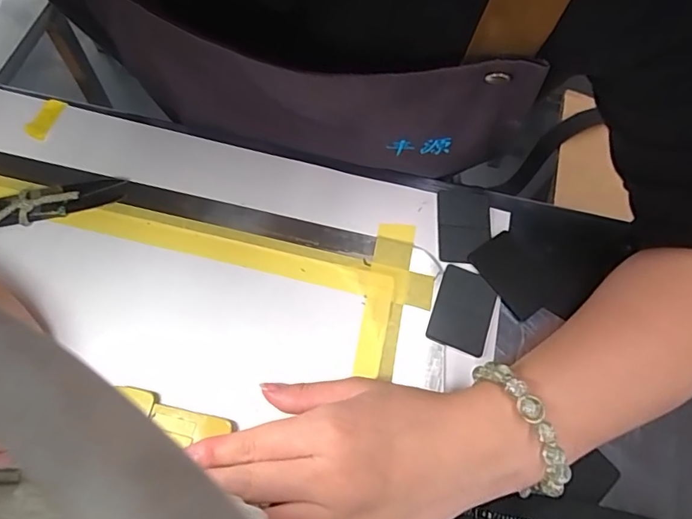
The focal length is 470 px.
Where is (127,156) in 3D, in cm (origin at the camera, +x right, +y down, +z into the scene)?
(-15.3, -7.2, 31.7)

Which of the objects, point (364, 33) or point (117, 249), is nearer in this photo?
point (364, 33)

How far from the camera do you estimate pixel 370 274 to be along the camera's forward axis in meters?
0.304

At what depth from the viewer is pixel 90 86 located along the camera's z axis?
870 millimetres

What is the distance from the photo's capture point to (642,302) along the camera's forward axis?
261mm

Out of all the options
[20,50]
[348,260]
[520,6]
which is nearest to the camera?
[520,6]

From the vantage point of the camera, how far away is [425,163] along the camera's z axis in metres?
0.320

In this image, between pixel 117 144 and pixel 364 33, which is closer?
pixel 364 33

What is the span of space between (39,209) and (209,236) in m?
0.111

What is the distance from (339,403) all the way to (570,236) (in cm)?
19.8

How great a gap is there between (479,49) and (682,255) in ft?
0.513

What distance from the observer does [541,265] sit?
12.90 inches

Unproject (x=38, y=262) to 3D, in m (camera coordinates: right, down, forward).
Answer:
(-0.193, 0.002, 0.281)

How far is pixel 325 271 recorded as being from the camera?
11.98 inches

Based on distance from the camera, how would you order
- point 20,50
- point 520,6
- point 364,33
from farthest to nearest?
point 20,50
point 364,33
point 520,6

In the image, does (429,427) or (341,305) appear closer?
(429,427)

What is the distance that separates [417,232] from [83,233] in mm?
221

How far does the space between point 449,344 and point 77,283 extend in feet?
0.762

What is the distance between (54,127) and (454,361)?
1.051ft

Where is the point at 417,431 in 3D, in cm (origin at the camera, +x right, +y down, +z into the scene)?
(3.3, 8.0, 22.5)

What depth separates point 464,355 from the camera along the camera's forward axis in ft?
0.958

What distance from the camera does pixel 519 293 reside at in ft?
1.054

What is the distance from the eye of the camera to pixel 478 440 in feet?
0.750
